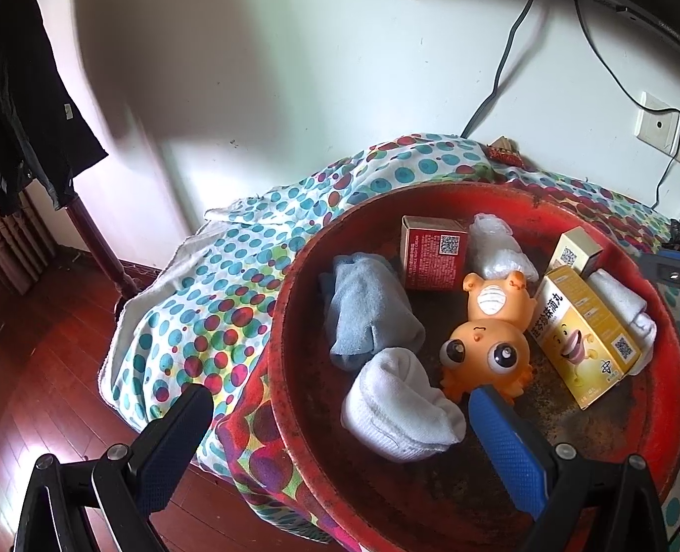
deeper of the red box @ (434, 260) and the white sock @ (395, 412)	The red box.
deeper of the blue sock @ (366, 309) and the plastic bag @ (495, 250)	The plastic bag.
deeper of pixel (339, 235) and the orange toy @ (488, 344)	Pixel (339, 235).
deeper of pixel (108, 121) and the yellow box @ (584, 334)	Pixel (108, 121).
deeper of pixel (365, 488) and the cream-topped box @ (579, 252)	The cream-topped box @ (579, 252).
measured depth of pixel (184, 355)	33.1 cm.
